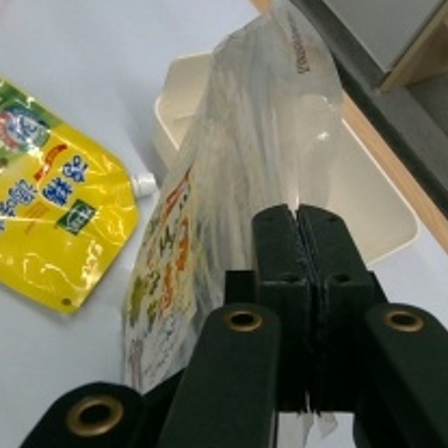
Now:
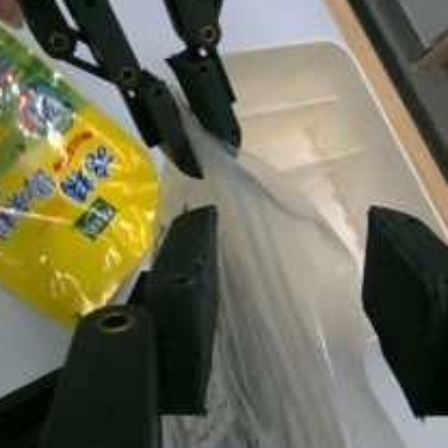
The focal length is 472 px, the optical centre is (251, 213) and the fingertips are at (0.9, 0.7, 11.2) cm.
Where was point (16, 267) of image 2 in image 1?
[6, 263]
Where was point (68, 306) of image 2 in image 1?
[57, 293]
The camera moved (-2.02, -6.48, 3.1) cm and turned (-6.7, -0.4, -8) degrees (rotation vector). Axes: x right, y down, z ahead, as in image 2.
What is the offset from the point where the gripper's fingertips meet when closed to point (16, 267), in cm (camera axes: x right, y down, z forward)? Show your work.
In image 1: (6, 263)
Lens distortion: small
With the camera's turn undone = (6, 263) rotated by (6.7, 0.4, 8) degrees = (10, 174)
Shift in y = 174 − 267 = -93 px
Pixels from centre = 174 − 213 = -39 px
Depth = (focal length × move down − pixels from centre × move ahead) / shift = (472 × (-6.48) − (-39) × 3.1) / (-93) = (-3058.56 − (-120.9)) / (-93) = -2937.66 / (-93) = 31.6 cm
Right of the camera ≈ -15.9 cm
Down from the camera ≈ 3.6 cm
Offset = (right, down, depth) − fingertips = (-15.9, 3.6, 31.6) − (0.9, 0.7, 11.2) = (-16.8, 2.9, 20.4) cm
Between the fingers? no
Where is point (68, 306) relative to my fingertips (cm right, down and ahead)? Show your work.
In image 1: (57, 293)
Lens distortion: small
With the camera's turn undone = (57, 293) rotated by (6.7, 0.4, 8) degrees = (57, 210)
Shift in y = 210 − 306 = -96 px
Pixels from centre = 210 − 213 = -3 px
Depth = (focal length × move down − pixels from centre × move ahead) / shift = (472 × (-6.48) − (-3) × 3.1) / (-96) = (-3058.56 − (-9.3)) / (-96) = -3049.26 / (-96) = 31.8 cm
Right of the camera ≈ -12.5 cm
Down from the camera ≈ 6.3 cm
Offset = (right, down, depth) − fingertips = (-12.5, 6.3, 31.8) − (0.9, 0.7, 11.2) = (-13.4, 5.6, 20.6) cm
Between the fingers? no
